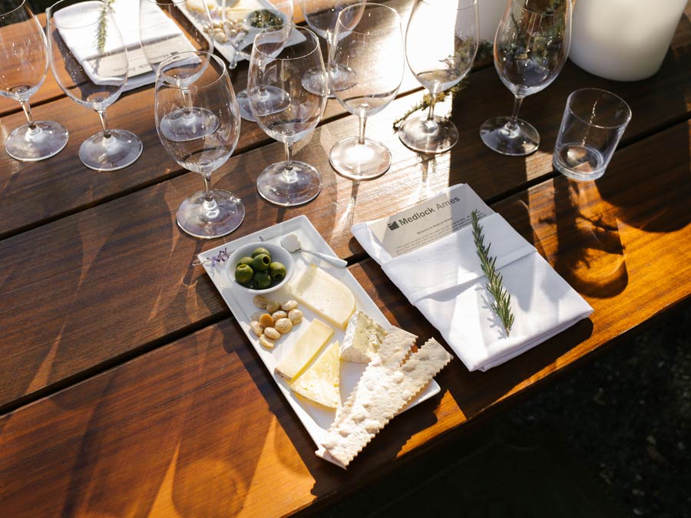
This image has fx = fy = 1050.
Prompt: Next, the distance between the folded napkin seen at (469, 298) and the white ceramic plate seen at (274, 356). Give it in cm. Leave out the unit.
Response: 21.0

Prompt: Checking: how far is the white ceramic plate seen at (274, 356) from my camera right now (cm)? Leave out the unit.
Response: 103.0

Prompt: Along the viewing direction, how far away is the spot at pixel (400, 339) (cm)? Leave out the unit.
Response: 102.8

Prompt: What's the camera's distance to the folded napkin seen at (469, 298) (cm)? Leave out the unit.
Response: 107.9

